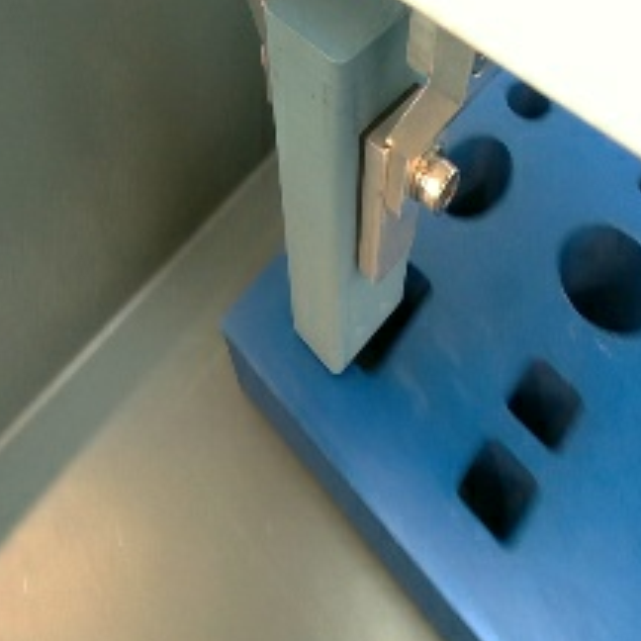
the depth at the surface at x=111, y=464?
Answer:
In this image, the depth of the surface at x=111, y=464 is roughly 0.219 m.
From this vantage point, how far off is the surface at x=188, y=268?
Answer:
The distance from the camera to the surface at x=188, y=268 is 0.258 m.
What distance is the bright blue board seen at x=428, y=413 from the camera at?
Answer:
Relative to the camera, the bright blue board seen at x=428, y=413 sits at a depth of 0.173 m.
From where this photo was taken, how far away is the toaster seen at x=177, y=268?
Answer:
I can't see the toaster here.
